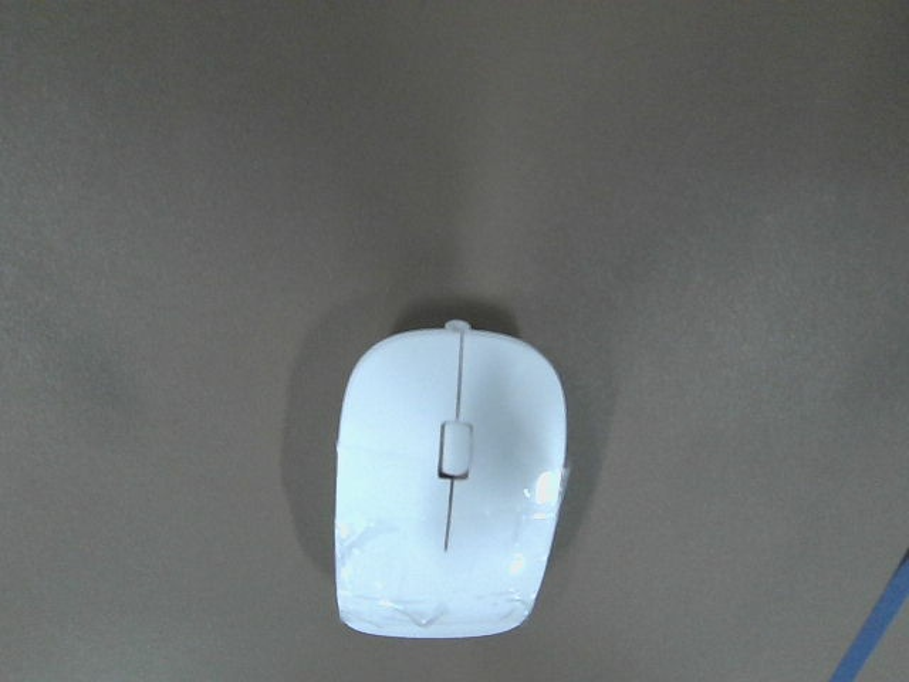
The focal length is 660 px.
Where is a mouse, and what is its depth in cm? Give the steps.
Pixel: (449, 486)
Endpoints: (337, 478), (564, 478)
Apparent size = 564 - 337 = 227 px
Real size ~ 5.0 cm
Distance = focal length * real size / apparent size = 660 * 5.0 / 227 = 14.5 cm
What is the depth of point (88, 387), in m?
0.155
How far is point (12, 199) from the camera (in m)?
0.130
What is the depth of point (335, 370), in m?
0.157
